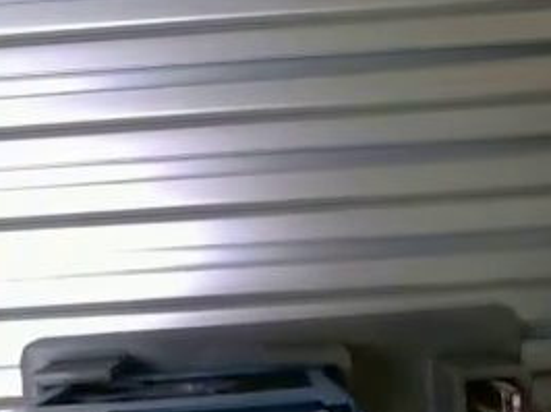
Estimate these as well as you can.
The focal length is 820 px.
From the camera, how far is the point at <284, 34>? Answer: ~36.2 cm
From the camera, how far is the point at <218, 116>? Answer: ~35.9 cm
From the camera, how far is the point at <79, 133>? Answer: ~35.8 cm
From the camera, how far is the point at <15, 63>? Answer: ~35.9 cm
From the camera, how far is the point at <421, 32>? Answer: ~36.4 cm
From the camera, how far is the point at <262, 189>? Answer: ~35.8 cm
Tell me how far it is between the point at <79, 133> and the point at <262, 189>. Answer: ~8.3 cm
